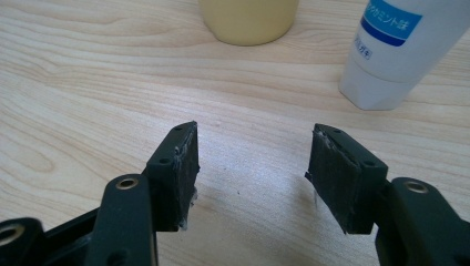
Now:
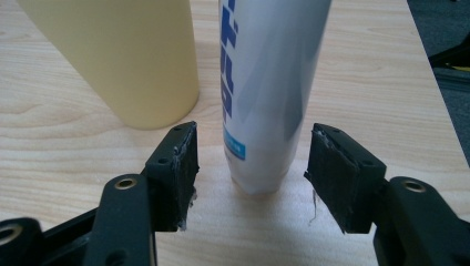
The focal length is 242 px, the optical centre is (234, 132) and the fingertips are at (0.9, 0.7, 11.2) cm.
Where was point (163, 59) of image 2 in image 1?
out of view
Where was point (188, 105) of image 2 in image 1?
[284, 28]
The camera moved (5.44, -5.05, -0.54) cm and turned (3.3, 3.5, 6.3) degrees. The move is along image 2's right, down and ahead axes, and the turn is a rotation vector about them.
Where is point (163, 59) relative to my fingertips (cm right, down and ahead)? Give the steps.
In image 1: out of view, so can't triangulate
Depth by eye ≈ 13.6 cm
Right of the camera = (x - centre x) * depth / focal length = (163 - 234) * 13.6 / 242 = -4.0 cm
Down from the camera = (y - centre y) * depth / focal length = (59 - 132) * 13.6 / 242 = -4.1 cm
From the fingertips = (right, down, depth) - fingertips = (-4.0, -4.1, 13.6) - (0.9, 0.7, 11.2) = (-4.9, -4.8, 2.4) cm
Is that point where the fingertips would close? no
